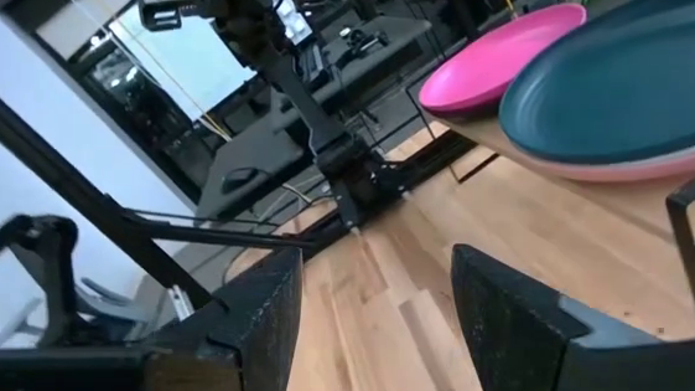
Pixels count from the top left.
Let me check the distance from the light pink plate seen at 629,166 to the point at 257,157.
approximately 40.7 inches

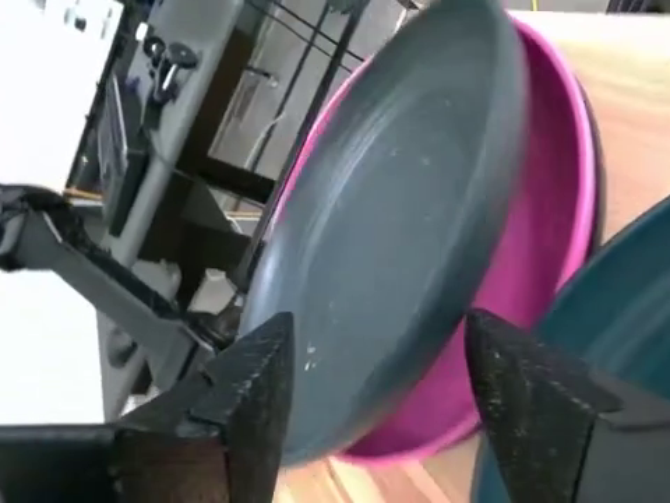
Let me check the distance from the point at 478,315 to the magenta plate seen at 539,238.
approximately 2.6 inches

